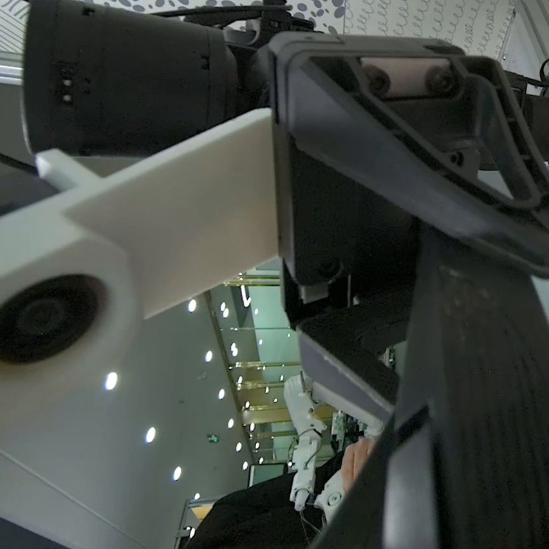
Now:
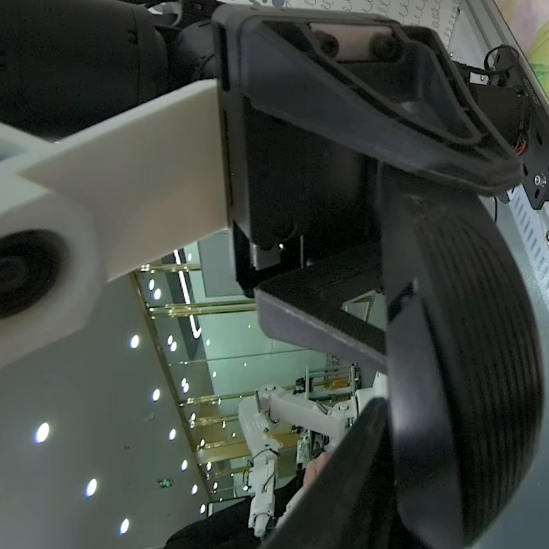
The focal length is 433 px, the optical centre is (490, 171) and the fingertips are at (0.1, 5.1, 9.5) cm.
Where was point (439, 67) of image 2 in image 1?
[499, 105]
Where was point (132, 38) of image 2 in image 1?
[204, 64]
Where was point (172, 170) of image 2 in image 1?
[219, 204]
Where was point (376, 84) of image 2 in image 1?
[427, 123]
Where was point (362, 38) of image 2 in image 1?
[416, 72]
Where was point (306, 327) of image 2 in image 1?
[343, 379]
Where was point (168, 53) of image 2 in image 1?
[240, 73]
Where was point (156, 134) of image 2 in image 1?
[206, 168]
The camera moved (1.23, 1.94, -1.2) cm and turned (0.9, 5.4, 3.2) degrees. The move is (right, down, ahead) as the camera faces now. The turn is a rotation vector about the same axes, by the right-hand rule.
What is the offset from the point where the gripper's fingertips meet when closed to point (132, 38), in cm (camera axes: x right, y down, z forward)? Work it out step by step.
In image 1: (204, 64)
Lens distortion: small
Without the rotation = (204, 64) rotated by (-0.9, -5.4, -3.2) degrees = (137, 82)
Shift in y = 82 - 38 = 44 px
Pixels from centre = 82 - 171 = -89 px
Depth = (focal length * move down - pixels from centre * move ahead) / shift = (433 * 1.94 - (-89) * (-1.2)) / 44 = (840.02 - 106.8) / 44 = 733.22 / 44 = 16.7 cm
Right of the camera ≈ -13.9 cm
Down from the camera ≈ -4.8 cm
From the fingertips = (right, down, depth) - fingertips = (-13.9, -4.8, 16.7) - (0.1, 5.1, 9.5) = (-14.0, -9.9, 7.2) cm
Is that point where the fingertips would close? no
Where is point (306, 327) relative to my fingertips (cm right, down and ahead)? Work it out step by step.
In image 1: (343, 379)
Lens distortion: small
Without the rotation = (343, 379) rotated by (-0.9, -5.4, -3.2) degrees = (307, 405)
Shift in y = 405 - 327 = 78 px
Pixels from centre = 405 - 171 = 234 px
Depth = (focal length * move down - pixels from centre * move ahead) / shift = (433 * 1.94 - 234 * (-1.2)) / 78 = (840.02 - (-280.8)) / 78 = 1120.82 / 78 = 14.4 cm
Right of the camera ≈ -6.2 cm
Down from the camera ≈ 4.9 cm
From the fingertips = (right, down, depth) - fingertips = (-6.2, 4.9, 14.4) - (0.1, 5.1, 9.5) = (-6.3, -0.2, 4.9) cm
Is that point where the fingertips would close? no
